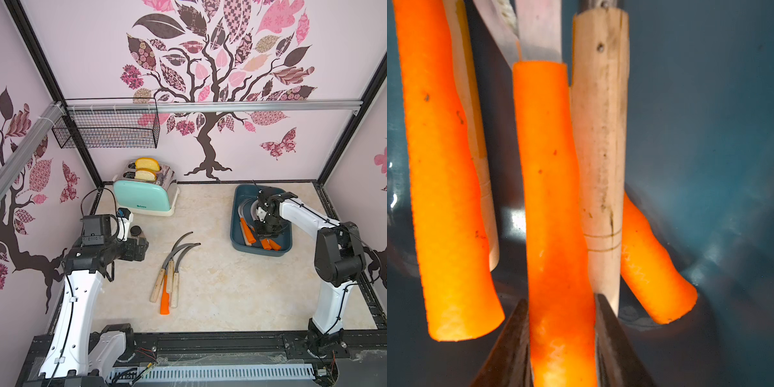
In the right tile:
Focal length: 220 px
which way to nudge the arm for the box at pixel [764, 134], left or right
Right.
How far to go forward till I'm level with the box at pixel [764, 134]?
54 millimeters.
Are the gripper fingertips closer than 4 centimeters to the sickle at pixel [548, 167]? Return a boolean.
False
